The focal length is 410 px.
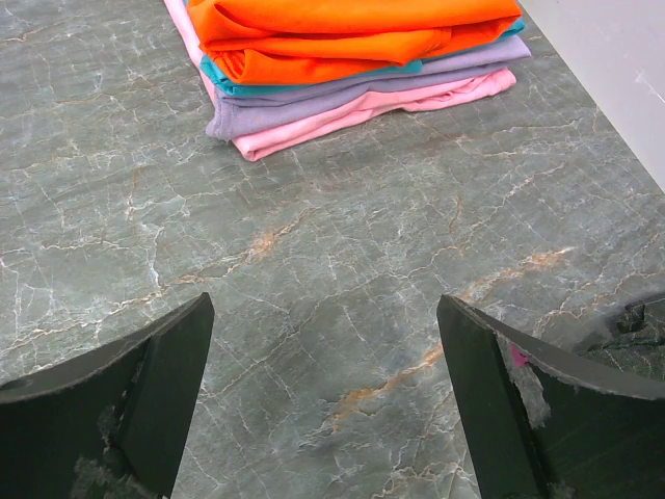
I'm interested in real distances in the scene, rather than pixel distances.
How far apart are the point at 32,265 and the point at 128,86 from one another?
0.15 meters

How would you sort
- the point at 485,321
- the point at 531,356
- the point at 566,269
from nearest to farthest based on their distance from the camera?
the point at 531,356 < the point at 485,321 < the point at 566,269

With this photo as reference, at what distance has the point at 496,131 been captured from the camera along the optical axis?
0.957 feet

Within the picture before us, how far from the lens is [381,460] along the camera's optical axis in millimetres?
181

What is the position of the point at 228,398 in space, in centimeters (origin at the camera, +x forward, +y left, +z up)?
(19.1, 4.8, -7.0)

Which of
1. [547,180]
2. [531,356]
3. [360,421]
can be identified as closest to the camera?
[531,356]

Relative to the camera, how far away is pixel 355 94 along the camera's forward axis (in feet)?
0.87

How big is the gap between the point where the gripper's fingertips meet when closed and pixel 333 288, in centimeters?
7.4

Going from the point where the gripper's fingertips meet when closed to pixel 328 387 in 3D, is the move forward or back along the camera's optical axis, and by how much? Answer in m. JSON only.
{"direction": "forward", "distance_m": 0.047}

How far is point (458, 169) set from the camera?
27.1cm

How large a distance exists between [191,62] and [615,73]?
1.166 feet

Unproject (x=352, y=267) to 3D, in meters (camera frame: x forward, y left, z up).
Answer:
(0.230, -0.012, -0.010)

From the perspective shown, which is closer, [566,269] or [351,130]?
[566,269]

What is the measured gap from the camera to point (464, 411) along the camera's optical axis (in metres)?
0.12

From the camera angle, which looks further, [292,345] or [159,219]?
[159,219]

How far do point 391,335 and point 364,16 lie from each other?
7.06 inches

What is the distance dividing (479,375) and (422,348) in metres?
0.10

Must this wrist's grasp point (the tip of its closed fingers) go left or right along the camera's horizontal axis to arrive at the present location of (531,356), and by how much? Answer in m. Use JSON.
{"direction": "right", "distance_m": 0.046}

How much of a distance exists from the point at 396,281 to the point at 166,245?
132 millimetres

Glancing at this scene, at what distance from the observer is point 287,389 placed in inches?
7.65

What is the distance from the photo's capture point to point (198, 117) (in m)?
0.28

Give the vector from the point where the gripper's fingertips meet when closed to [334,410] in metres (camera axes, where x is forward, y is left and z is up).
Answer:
(0.041, -0.003, -0.054)

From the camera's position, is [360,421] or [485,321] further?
[360,421]

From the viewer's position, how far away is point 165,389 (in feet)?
0.35

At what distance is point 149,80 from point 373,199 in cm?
19.5

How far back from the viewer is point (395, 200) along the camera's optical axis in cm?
25.5

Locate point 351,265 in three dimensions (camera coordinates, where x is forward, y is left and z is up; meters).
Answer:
(0.230, -0.012, -0.009)
